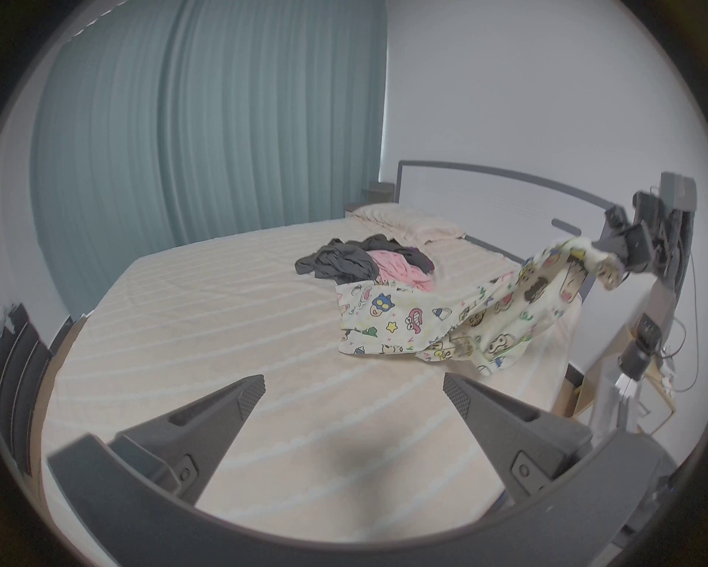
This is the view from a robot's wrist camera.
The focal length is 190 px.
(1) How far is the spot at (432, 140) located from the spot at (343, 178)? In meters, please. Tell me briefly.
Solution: About 0.82 m, straight-line.
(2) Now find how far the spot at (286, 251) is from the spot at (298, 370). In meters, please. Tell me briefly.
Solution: Close to 0.61 m.
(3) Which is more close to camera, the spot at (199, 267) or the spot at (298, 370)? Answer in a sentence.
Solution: The spot at (298, 370) is closer.
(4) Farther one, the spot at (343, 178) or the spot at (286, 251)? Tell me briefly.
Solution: The spot at (343, 178), I'd say.
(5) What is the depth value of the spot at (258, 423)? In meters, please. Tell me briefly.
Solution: Maybe 0.24 m.
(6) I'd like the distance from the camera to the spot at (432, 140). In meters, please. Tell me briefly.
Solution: 1.09 m, roughly.
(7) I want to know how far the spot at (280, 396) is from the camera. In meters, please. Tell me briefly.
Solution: 0.29 m from the camera.
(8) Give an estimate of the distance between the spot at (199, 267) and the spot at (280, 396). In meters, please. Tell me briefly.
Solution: Around 0.72 m, point to point.
